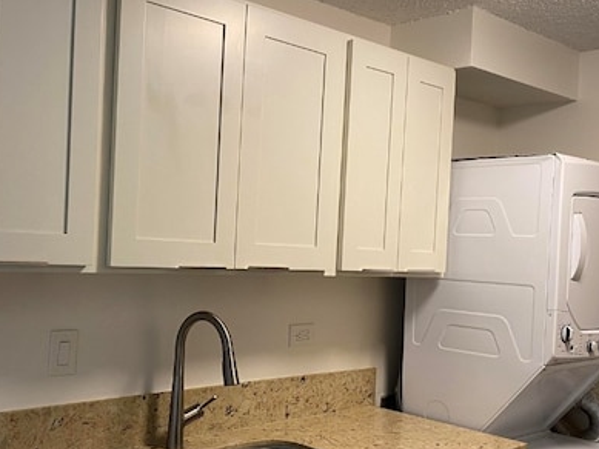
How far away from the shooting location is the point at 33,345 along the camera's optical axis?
5.96ft

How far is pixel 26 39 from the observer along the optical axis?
4.87 feet

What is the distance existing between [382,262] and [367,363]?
0.67m

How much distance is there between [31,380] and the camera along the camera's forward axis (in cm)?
181

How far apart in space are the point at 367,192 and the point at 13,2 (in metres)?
1.22

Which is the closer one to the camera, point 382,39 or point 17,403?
point 17,403

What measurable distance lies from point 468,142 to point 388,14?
0.78 metres

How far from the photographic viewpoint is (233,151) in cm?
189

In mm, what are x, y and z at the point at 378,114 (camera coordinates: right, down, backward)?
(250, -354, -2298)

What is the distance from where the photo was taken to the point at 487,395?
2522 mm

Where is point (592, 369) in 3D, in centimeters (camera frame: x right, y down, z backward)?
(106, 53, -261)

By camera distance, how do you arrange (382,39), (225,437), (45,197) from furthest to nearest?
(382,39), (225,437), (45,197)

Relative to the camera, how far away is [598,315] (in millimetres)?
2509

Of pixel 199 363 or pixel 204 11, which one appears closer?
pixel 204 11

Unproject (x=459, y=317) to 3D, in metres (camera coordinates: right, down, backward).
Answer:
(0.59, 0.35, -2.62)

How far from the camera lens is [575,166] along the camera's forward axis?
7.97ft

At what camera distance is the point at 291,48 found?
2.05m

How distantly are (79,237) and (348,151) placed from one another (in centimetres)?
96

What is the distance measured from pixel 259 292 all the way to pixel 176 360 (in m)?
0.50

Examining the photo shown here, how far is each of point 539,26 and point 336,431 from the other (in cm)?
174

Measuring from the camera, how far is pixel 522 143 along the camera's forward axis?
3.33 meters

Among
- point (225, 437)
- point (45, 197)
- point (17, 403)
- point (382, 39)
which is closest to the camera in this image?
point (45, 197)
